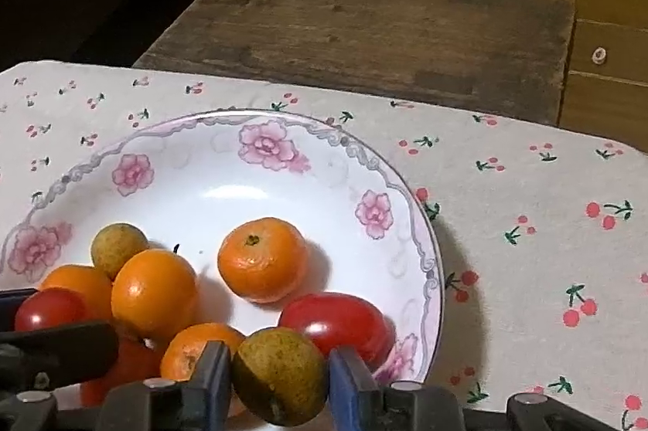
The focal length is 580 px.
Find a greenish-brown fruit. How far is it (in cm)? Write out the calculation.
Position in the image: (281, 375)
Opposite edges: (279, 327), (279, 426)
Apparent size = 426 - 327 = 99 px
Physical size: about 2.5 cm
Distance = focal length * physical size / apparent size = 580 * 2.5 / 99 = 14.6 cm
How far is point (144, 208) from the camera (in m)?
0.265
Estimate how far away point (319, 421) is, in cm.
18.6
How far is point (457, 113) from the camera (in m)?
0.263
